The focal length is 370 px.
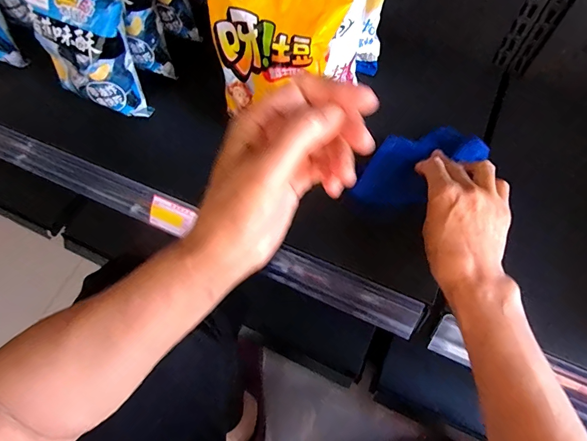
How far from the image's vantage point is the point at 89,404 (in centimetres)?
29.1

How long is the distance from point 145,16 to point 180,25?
7.5cm

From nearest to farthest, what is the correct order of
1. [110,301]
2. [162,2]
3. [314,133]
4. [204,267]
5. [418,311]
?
[314,133]
[204,267]
[110,301]
[418,311]
[162,2]

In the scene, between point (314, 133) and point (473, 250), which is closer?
point (314, 133)

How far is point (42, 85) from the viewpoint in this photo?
56.7 cm

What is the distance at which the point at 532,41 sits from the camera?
0.431 meters

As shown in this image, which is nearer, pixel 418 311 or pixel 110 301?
pixel 110 301

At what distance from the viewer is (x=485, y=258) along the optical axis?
0.318 metres

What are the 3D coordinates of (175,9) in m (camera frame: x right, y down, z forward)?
(-0.157, -0.283, 0.482)

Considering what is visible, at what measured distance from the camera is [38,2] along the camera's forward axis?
0.390 metres

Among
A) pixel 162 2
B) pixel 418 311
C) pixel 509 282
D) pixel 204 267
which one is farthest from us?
pixel 162 2

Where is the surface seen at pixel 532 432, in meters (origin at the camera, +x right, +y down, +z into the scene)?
(0.171, 0.151, 0.265)

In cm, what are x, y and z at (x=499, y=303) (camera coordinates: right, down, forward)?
(16.9, 6.7, 30.0)

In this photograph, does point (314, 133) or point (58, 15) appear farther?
point (58, 15)

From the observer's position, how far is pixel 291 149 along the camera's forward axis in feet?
0.672

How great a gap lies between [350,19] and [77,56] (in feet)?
0.995

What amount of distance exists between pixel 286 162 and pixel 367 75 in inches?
13.68

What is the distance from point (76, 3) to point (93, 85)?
86 mm

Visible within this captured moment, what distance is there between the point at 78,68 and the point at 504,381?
52.1 cm

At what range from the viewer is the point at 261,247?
0.243m

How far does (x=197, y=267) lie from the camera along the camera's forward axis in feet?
0.755

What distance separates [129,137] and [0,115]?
0.186m

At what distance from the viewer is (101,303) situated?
262 millimetres
